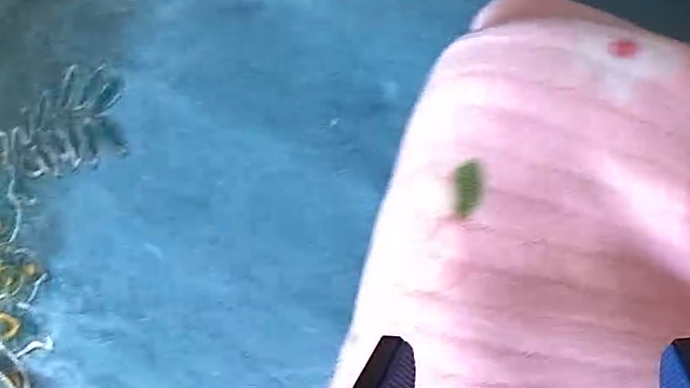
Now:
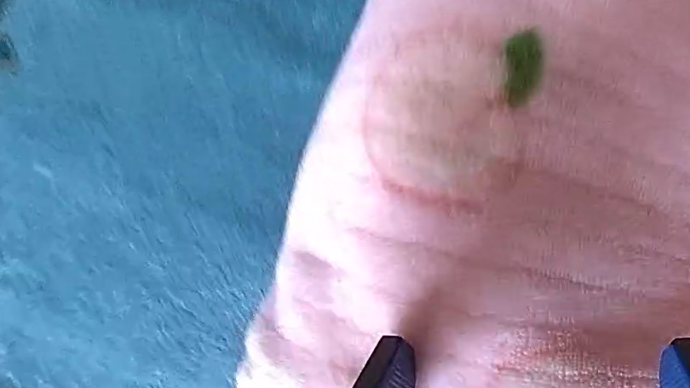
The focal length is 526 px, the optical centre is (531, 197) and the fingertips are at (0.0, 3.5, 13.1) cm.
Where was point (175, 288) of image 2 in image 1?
[270, 362]
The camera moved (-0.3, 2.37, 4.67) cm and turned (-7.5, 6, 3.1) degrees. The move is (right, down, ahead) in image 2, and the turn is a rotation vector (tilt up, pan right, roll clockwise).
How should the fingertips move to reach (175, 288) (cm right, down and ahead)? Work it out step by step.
In image 1: (270, 362)
Lens distortion: too large to triangulate
Depth: about 18.9 cm
Right of the camera: about -15.6 cm
Down from the camera: about 4.0 cm
From the fingertips = (right, down, depth) - fingertips = (-15.6, 4.0, 18.9) - (0.0, 3.5, 13.1) = (-15.6, 0.5, 5.8) cm
Would the fingertips close on that exact spot? no
